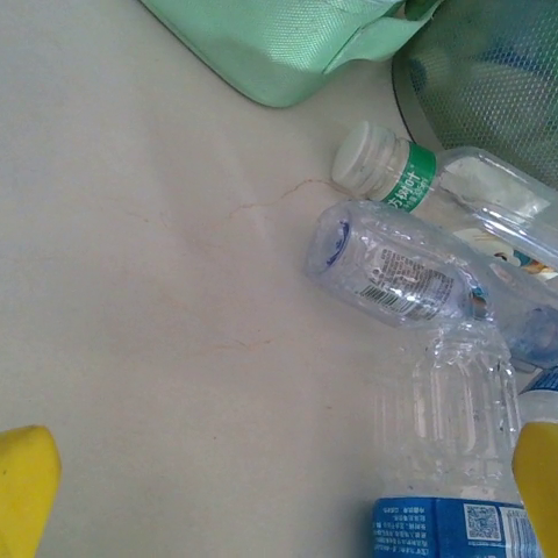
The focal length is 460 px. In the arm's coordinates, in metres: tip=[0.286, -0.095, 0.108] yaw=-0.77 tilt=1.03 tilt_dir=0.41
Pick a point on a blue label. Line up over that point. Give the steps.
Blue label: pixel (435, 528)
Spot straight below the gripper: (150, 475)
Gap right in the picture: about 0.091 m
Gap up in the picture: about -0.019 m
Picture right, in the arm's axes = (cos(yaw), sin(yaw)) = (cos(-0.77), sin(-0.77)) = (0.718, -0.696)
Picture up, in the arm's axes = (-sin(yaw), cos(yaw)) = (0.696, 0.718)
Move = gap right * picture right + gap up * picture up = 0.091 * (0.718, -0.696) + (-0.019) * (0.696, 0.718) = (0.052, -0.077) m
Target = tip + move = (0.286, -0.095) + (0.052, -0.077) = (0.338, -0.172) m
Length of the move = sqrt(0.052^2 + (-0.077)^2) = 0.093 m
Lined up already (within 0.02 m)? 0.093 >= 0.02, so no
